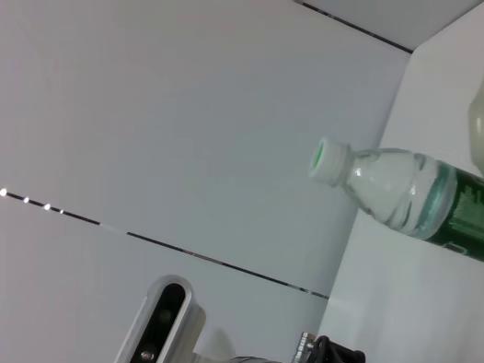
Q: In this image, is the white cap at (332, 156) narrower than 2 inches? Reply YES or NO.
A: YES
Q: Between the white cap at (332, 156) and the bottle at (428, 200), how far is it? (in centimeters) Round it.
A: 7 centimeters
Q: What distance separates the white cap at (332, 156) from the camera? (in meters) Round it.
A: 0.38 meters
